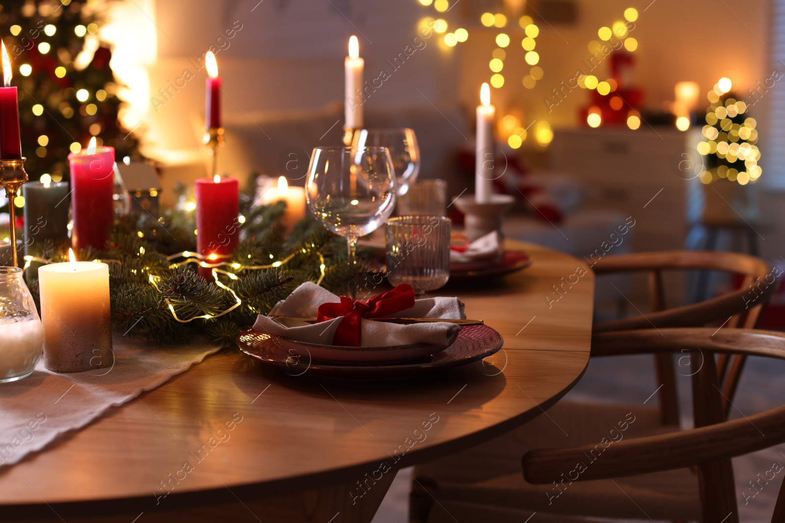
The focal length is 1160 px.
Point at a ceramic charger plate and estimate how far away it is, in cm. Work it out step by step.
Pixel: (369, 356)
Opposite edges: (247, 354), (501, 346)
Apparent span = √((501 − 247)² + (354 − 346)²) = 254 px
Physical span ≈ 26.1 cm
Depth = focal length × physical span / apparent span = 1160 × 26.1 / 254 = 119.2 cm
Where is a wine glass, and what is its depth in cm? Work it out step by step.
Pixel: (351, 190)
Opposite edges: (348, 148), (355, 262)
Apparent span = √((355 − 348)² + (262 − 148)²) = 114 px
Physical span ≈ 13.6 cm
Depth = focal length × physical span / apparent span = 1160 × 13.6 / 114 = 138.4 cm
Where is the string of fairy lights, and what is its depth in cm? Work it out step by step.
Pixel: (210, 265)
Opposite edges: (23, 267), (323, 274)
Apparent span = √((323 − 23)² + (274 − 267)²) = 300 px
Physical span ≈ 37.0 cm
Depth = focal length × physical span / apparent span = 1160 × 37.0 / 300 = 143.1 cm
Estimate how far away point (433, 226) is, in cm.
145.6
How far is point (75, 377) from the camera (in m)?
1.196
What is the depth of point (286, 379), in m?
1.208
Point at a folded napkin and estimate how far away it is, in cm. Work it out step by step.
Pixel: (365, 327)
Opposite edges: (260, 316), (464, 317)
Apparent span = √((464 − 260)² + (317 − 316)²) = 204 px
Physical span ≈ 21.5 cm
Depth = focal length × physical span / apparent span = 1160 × 21.5 / 204 = 122.3 cm
